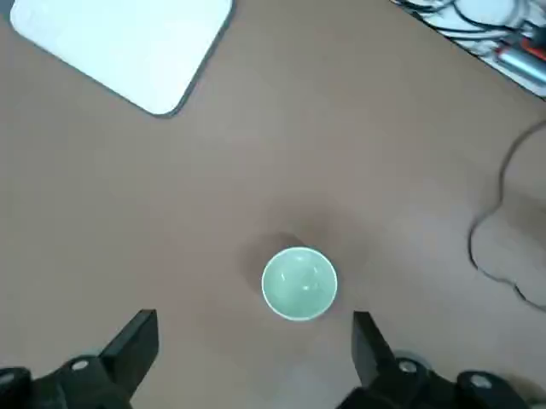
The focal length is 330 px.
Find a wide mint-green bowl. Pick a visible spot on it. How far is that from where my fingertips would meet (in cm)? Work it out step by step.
Where the fingertips would meet: pixel (256, 316), depth: about 15.6 cm
Wide mint-green bowl: pixel (299, 279), depth: about 56.9 cm
Ahead = object depth - fingertip depth = 56.9 - 15.6 = 41.3 cm
Right of the fingertips: about 5.0 cm
Down from the fingertips: about 6.9 cm
Distance = sqrt(ahead^2 + right^2 + down^2) = sqrt(41.3^2 + 5.0^2 + 6.9^2) = 42.2 cm
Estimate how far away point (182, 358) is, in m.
0.603
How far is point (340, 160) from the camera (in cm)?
55.9
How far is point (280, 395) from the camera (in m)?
0.607
